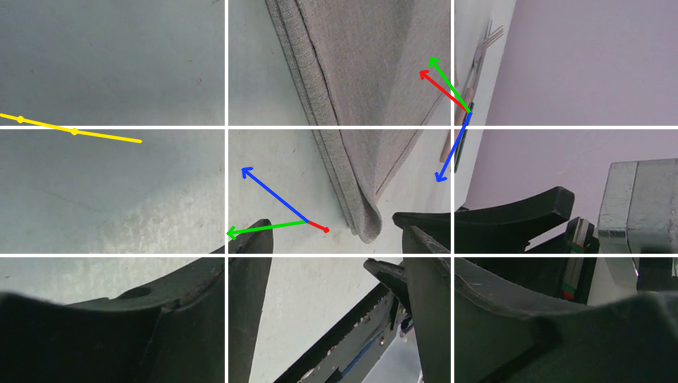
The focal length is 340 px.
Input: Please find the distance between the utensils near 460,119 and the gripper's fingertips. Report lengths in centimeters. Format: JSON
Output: {"value_cm": 40.8}
